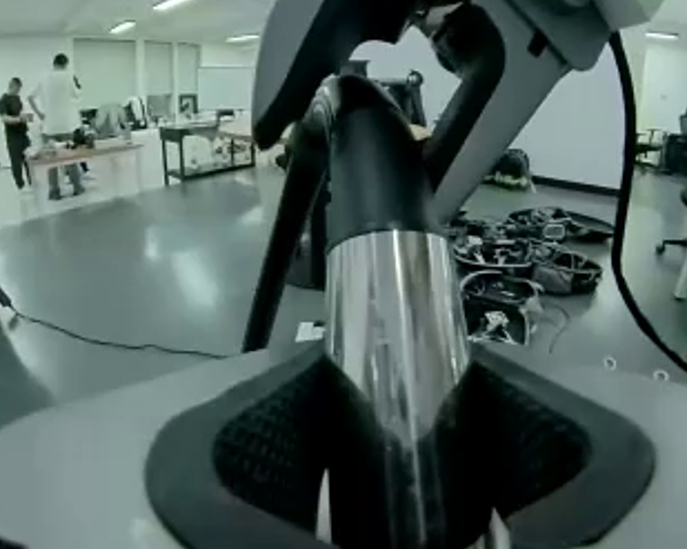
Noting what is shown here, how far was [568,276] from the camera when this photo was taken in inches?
58.46

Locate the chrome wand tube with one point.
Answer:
(401, 347)

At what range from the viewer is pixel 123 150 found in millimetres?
2735

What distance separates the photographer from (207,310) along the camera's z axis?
1.54 meters

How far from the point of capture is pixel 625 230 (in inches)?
84.03

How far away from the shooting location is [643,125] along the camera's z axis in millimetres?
3943

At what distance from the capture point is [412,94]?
2996 mm

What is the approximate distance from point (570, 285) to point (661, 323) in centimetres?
48.9

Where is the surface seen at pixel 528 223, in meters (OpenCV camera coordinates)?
(1.295, -0.312, 2.142)

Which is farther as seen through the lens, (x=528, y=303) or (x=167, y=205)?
(x=167, y=205)

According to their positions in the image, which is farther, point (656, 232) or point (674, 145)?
point (674, 145)

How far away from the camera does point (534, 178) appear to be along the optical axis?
3.31 metres

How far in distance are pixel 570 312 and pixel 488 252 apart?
53.5 centimetres

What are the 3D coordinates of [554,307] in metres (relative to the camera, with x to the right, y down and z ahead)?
(0.985, 0.205, 1.448)

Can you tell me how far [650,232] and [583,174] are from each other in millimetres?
1262

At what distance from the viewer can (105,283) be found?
1.68m

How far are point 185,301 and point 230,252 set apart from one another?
1.719 feet

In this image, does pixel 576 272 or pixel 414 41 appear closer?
pixel 576 272
